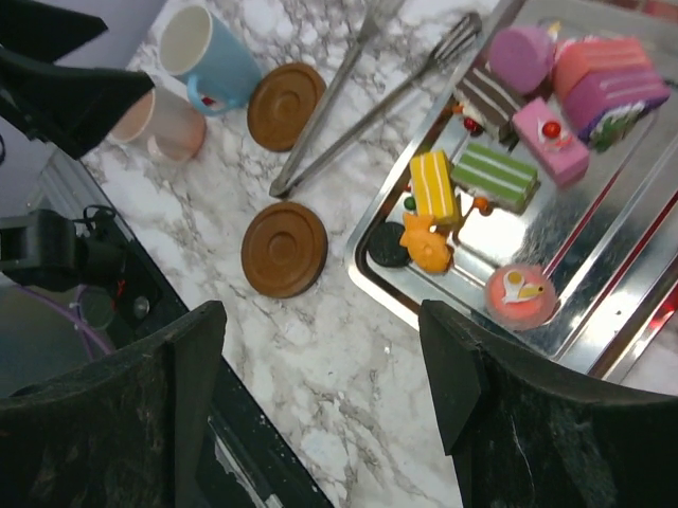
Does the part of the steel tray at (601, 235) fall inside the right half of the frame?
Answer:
Yes
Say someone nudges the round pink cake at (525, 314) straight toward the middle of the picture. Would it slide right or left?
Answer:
Left
